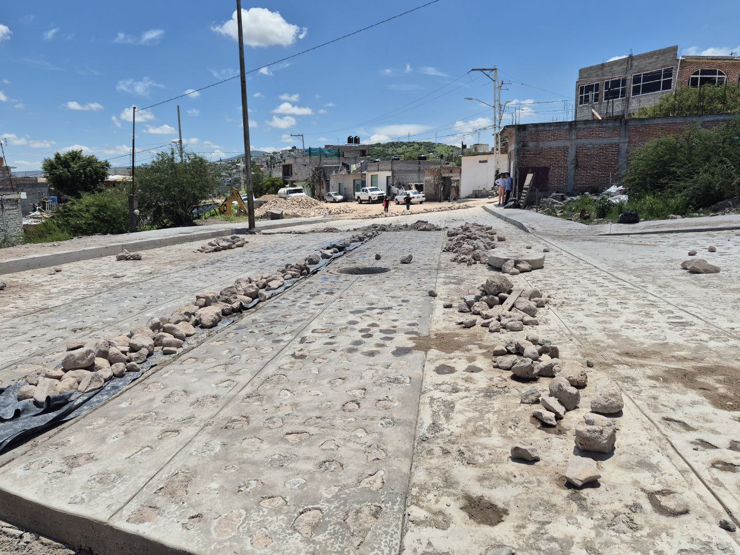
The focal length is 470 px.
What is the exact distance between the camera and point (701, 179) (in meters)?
15.6

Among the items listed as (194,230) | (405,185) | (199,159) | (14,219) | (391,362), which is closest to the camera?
(391,362)

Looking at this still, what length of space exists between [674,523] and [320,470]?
1.51m

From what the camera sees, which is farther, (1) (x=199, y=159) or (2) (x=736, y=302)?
(1) (x=199, y=159)

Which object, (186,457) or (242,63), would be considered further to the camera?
(242,63)

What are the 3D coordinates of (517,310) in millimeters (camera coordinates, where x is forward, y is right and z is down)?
(4797, 1513, 335)

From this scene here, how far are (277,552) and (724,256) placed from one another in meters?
8.59

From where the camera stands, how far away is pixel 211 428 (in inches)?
109

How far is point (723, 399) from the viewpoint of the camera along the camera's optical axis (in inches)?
110

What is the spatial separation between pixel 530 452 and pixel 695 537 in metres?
0.70

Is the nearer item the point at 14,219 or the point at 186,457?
the point at 186,457

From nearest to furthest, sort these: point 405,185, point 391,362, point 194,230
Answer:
point 391,362 → point 194,230 → point 405,185

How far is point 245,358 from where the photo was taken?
3.96m

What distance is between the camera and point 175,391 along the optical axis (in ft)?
10.9

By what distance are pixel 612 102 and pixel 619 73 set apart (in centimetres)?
232

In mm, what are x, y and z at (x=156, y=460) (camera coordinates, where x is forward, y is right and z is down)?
(2456, -1102, 943)

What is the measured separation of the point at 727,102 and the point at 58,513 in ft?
130

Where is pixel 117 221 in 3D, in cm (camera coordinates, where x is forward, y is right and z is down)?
(2527, -1344, -298)

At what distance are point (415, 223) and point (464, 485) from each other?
16252 mm

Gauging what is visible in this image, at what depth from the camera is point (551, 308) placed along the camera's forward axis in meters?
5.13

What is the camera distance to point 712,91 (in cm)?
3162

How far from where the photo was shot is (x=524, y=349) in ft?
11.5

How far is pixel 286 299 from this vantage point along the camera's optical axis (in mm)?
6190
